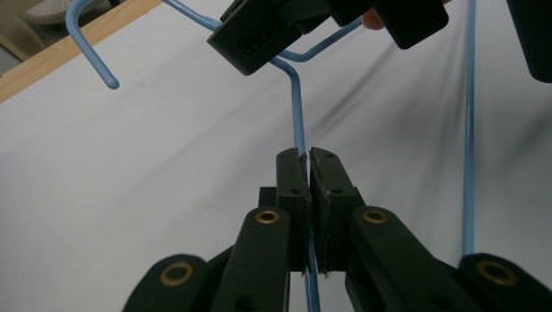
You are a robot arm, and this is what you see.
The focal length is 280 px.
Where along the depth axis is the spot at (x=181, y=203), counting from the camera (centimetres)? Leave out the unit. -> 18.6
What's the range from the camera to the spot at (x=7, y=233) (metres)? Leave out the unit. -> 0.202
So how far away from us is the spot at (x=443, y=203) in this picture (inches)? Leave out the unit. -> 6.1
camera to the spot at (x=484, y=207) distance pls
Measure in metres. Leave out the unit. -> 0.149
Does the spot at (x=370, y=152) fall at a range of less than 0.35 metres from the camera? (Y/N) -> Y.
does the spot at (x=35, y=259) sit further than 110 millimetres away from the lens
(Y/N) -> Y.
